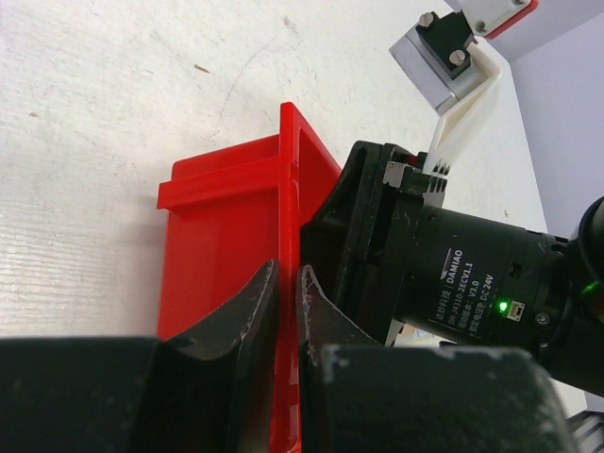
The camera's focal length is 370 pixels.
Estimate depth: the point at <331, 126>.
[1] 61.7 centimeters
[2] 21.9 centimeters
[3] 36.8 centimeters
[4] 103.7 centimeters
3
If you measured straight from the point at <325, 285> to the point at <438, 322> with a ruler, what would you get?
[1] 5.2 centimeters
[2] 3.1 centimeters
1
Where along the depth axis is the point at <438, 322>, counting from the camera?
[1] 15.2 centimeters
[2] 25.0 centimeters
1
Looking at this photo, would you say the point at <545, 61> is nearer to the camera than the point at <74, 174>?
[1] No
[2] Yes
1
